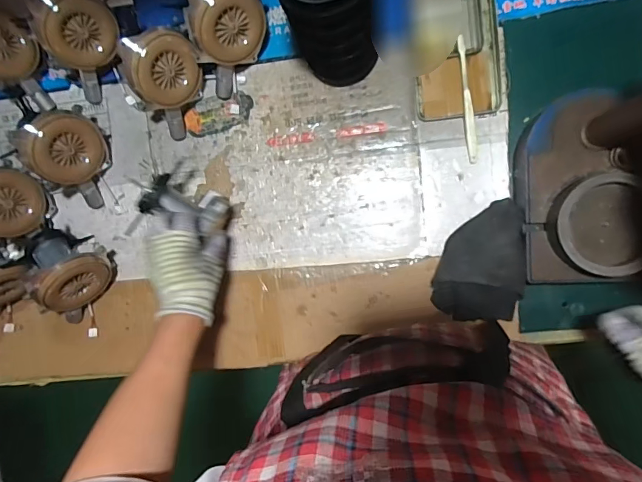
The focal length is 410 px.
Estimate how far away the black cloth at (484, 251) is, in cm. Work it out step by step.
Opposite edges: (504, 198), (503, 320)
Physical size ≈ 16.9 cm
Apparent size = √((504 - 503)² + (320 - 198)²) = 122 px
Depth = focal length · physical size / apparent size = 410 · 16.9 / 122 = 56.8 cm
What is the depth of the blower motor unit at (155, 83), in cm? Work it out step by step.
Opposite edges: (118, 45), (185, 135)
Physical size ≈ 16.3 cm
Apparent size = √((185 - 118)² + (135 - 45)²) = 112 px
Depth = focal length · physical size / apparent size = 410 · 16.3 / 112 = 59.7 cm
